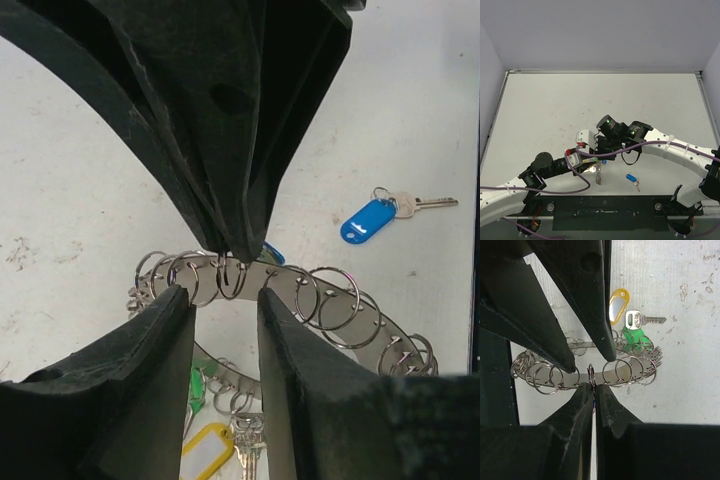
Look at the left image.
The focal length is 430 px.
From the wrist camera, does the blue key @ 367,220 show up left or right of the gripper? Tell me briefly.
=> I'm going with right.
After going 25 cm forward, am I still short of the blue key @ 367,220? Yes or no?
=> no
